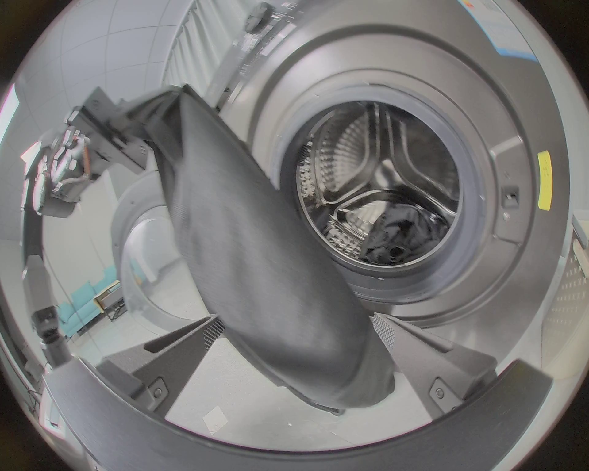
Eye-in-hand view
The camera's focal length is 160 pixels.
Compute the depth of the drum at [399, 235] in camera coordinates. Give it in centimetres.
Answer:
31.5 centimetres
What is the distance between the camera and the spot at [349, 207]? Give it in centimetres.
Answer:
53.7 centimetres
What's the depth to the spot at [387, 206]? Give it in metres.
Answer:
0.441 metres
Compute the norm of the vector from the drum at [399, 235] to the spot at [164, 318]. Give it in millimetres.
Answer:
617 millimetres
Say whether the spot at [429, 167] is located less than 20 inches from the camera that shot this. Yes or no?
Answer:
yes
